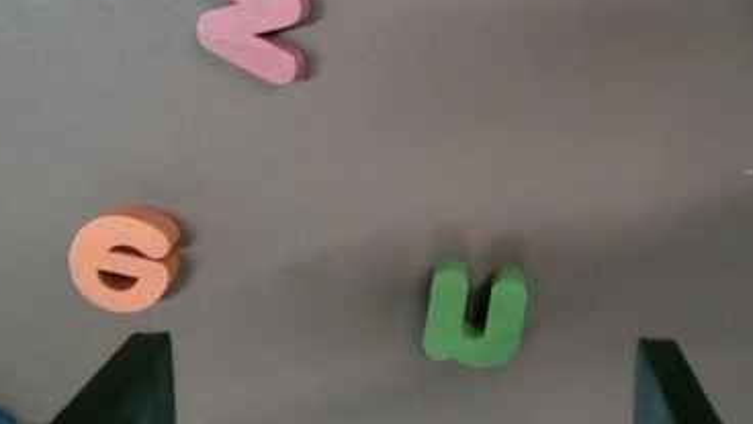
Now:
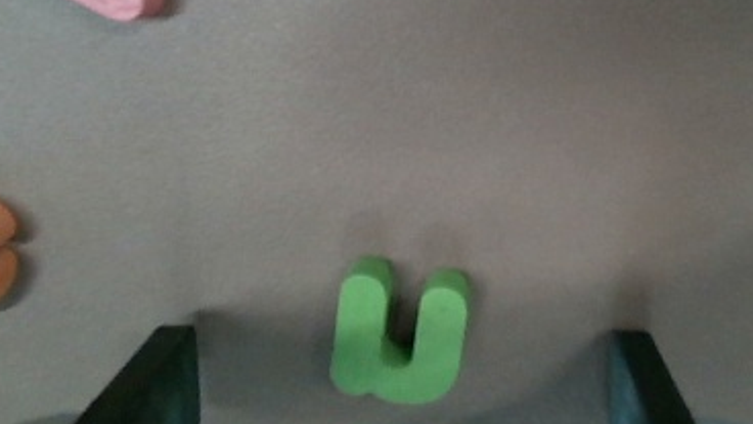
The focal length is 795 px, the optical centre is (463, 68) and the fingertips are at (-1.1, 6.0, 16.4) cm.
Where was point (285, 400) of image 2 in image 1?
[388, 360]
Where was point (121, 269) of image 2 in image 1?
[261, 266]
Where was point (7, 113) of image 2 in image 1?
[184, 150]
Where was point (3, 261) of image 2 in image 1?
[171, 260]
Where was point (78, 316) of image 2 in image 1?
[225, 303]
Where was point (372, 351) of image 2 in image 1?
[455, 327]
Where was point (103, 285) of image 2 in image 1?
[246, 279]
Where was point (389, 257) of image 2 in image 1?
[467, 255]
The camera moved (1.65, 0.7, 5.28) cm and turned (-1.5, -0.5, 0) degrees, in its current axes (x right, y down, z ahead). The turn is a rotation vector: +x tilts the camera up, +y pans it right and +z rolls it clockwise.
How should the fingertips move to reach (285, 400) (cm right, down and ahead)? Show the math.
In image 1: (388, 360)
Lens distortion: small
Corrected for the turn = (388, 360) rotated by (1.5, 0.5, 0) degrees = (396, 336)
Shift in x = 396 − 285 = 111 px
Pixels from centre = 396 − 463 = -67 px
Depth = (focal length × move right − pixels from centre × move ahead) / shift = (795 × 1.65 − (-67) × 5.28) / 111 = (1311.75 − (-353.76)) / 111 = 1665.51 / 111 = 15.0 cm
Right of the camera = (x − centre x) × depth / focal length = (285 − 463) × 15.0 / 795 = -3.4 cm
Down from the camera = (y − centre y) × depth / focal length = (400 − 68) × 15.0 / 795 = 6.3 cm
Offset = (right, down, depth) − fingertips = (-3.4, 6.3, 15.0) − (-1.1, 6.0, 16.4) = (-2.3, 0.3, -1.4) cm
Between the fingers? maybe
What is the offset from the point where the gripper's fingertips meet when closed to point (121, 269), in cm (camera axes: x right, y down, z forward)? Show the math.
In image 1: (261, 266)
Lens distortion: small
Corrected for the turn = (261, 266) rotated by (1.5, 0.5, 0) degrees = (270, 244)
Shift in x = 270 − 121 = 149 px
Pixels from centre = 270 − 463 = -193 px
Depth = (focal length × move right − pixels from centre × move ahead) / shift = (795 × 1.65 − (-193) × 5.28) / 149 = (1311.75 − (-1019.04)) / 149 = 2330.79 / 149 = 15.6 cm
Right of the camera = (x − centre x) × depth / focal length = (121 − 463) × 15.6 / 795 = -6.7 cm
Down from the camera = (y − centre y) × depth / focal length = (269 − 68) × 15.6 / 795 = 3.9 cm
Offset = (right, down, depth) − fingertips = (-6.7, 3.9, 15.6) − (-1.1, 6.0, 16.4) = (-5.6, -2.1, -0.8) cm
Between the fingers? no
